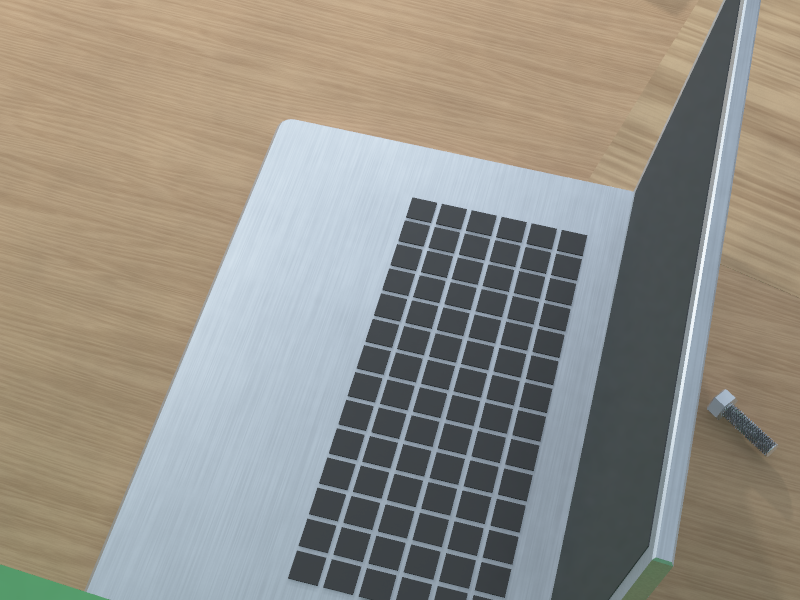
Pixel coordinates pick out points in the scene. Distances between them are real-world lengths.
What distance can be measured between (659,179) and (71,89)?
0.40 metres

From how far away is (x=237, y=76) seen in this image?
3.067 feet

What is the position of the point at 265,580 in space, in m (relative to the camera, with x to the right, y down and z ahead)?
(-0.070, 0.145, 0.715)

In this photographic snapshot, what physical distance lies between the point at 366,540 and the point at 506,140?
1.005 feet

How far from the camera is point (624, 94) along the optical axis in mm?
935

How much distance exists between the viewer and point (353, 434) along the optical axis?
764mm

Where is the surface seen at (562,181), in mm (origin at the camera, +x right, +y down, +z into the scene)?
(103, -75, 873)

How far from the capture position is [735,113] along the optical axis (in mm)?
622

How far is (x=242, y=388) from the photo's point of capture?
2.560ft

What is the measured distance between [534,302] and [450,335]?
0.06 metres

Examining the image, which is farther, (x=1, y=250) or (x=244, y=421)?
(x=1, y=250)

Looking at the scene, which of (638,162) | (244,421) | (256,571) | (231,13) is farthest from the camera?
(231,13)

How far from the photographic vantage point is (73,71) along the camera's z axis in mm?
933

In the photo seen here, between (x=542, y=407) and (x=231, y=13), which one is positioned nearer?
(x=542, y=407)

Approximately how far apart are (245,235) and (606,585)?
36.5cm

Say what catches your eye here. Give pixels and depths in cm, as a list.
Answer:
- laptop [442, 372]: 78.9 cm

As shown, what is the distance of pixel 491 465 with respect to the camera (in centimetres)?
75.5

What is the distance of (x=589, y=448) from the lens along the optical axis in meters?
0.73
